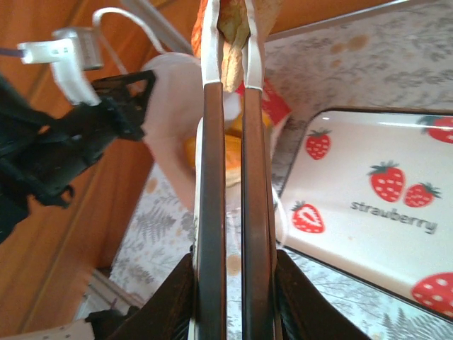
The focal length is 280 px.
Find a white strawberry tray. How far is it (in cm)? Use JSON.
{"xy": [367, 197], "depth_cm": 42.2}
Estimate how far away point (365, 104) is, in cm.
48.4
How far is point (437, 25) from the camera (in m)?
0.460
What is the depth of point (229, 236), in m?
0.552
